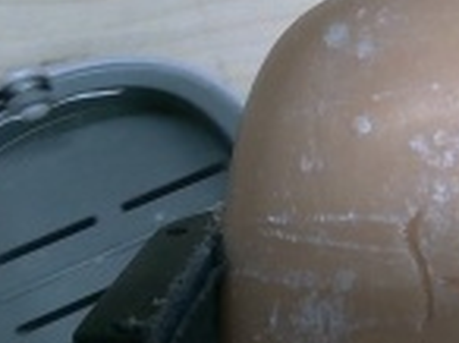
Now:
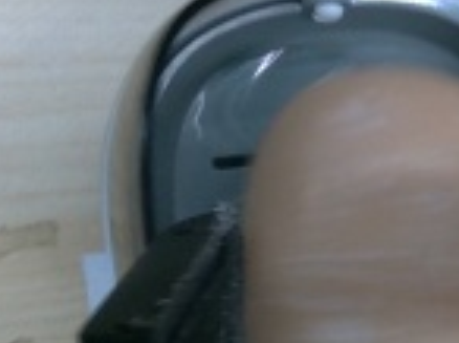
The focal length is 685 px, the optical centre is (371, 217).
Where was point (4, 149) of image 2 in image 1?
out of view
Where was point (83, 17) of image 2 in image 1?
out of view
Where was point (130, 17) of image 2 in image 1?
out of view
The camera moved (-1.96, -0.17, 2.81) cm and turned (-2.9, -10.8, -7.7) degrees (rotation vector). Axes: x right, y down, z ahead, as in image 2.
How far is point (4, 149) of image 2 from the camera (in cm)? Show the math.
Match in image 1: out of view, so can't triangulate
Depth by eye ≈ 15.5 cm
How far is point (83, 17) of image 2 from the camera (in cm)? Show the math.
Match in image 1: out of view, so can't triangulate
Depth by eye ≈ 16.0 cm
